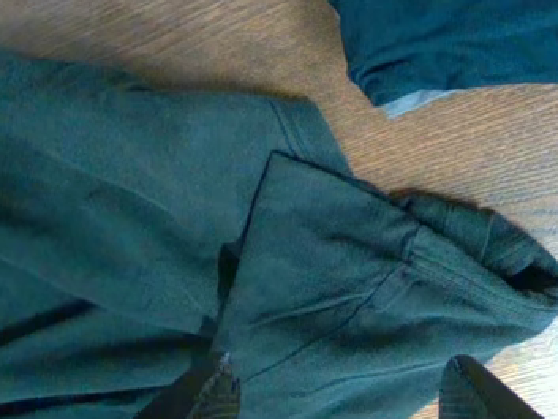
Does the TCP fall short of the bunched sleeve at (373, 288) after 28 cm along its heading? No.
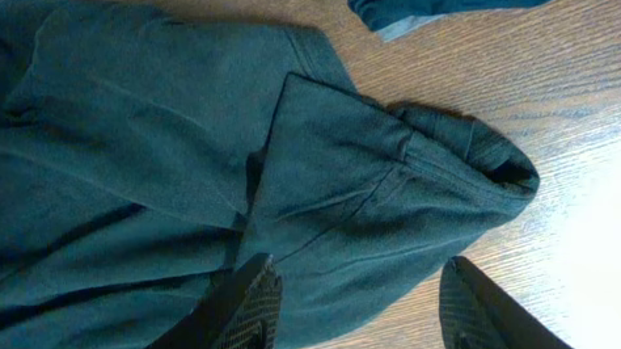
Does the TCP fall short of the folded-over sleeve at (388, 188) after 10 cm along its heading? Yes.
